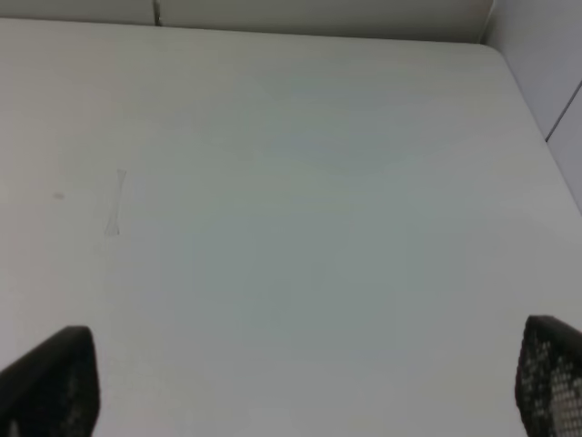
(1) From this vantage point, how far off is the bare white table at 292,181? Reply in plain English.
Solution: Roughly 52.1 cm.
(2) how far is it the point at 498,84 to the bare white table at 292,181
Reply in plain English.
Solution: That's roughly 30.5 cm.
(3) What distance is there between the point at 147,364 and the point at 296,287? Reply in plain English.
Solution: 12.6 cm or so.
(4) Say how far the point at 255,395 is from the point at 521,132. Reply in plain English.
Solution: Around 41.1 cm.
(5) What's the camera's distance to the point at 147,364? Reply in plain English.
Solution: Roughly 39.0 cm.
